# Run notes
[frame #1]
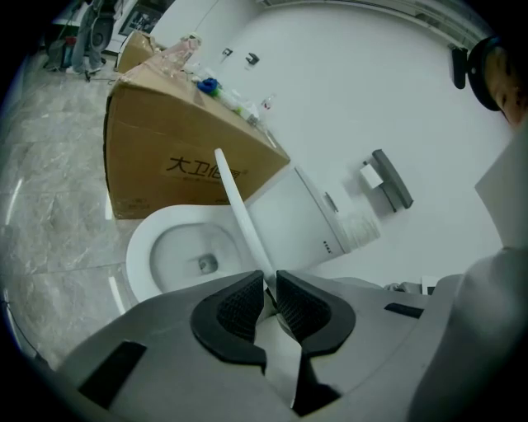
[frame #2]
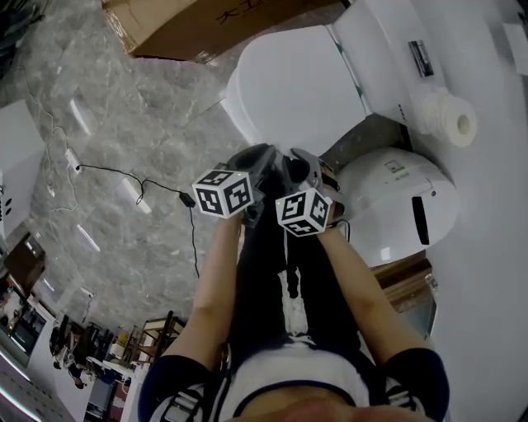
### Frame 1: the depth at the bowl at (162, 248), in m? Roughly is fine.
~0.30 metres

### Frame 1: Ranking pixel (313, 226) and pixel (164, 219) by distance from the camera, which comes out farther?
Pixel (313, 226)

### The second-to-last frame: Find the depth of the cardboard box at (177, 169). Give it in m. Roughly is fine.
~0.41 metres

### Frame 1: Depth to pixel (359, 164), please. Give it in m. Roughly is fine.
~0.52 metres

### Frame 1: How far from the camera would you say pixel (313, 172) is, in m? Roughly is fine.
~0.66 metres

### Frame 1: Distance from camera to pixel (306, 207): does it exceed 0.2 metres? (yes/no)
Yes

